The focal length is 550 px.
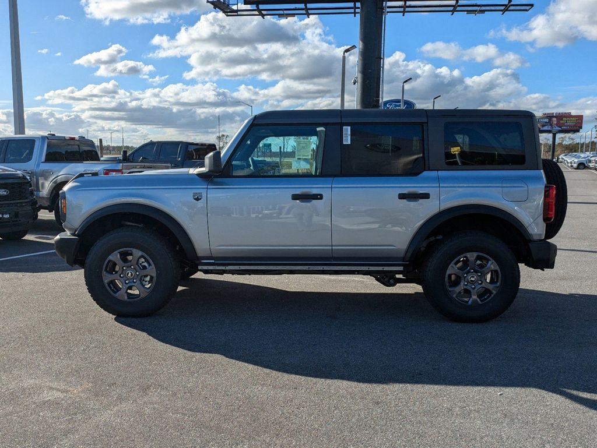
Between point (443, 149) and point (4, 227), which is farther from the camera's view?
point (4, 227)

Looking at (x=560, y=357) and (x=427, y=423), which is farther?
(x=560, y=357)

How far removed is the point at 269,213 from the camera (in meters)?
5.23

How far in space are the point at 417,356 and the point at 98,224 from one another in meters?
3.41

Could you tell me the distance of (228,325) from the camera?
5242 mm

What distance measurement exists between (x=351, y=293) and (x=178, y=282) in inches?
84.3

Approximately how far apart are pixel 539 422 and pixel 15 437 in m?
3.10

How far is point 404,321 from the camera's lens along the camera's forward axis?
17.6ft

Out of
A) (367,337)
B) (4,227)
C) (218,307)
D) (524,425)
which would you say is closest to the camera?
(524,425)

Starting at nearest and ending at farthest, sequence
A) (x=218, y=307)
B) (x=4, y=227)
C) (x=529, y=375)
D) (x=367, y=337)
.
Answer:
(x=529, y=375), (x=367, y=337), (x=218, y=307), (x=4, y=227)

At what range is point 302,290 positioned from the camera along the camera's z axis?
260 inches

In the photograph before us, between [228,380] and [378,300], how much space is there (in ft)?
8.61

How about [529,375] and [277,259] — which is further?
[277,259]

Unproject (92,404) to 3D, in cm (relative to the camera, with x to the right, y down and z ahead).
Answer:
(-134, 117, 355)

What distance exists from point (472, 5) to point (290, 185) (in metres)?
13.3

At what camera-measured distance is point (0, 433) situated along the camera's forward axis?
10.4 feet

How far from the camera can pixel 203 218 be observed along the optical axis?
5.30 m

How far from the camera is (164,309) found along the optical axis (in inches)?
228

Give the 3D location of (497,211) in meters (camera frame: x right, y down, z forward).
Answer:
(1.87, -0.12, 5.14)

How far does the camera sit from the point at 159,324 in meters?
5.24

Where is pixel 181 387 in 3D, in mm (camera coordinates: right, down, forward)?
(-819, 1142, 3803)

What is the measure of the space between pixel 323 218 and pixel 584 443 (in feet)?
9.32

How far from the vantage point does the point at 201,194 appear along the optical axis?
529 centimetres
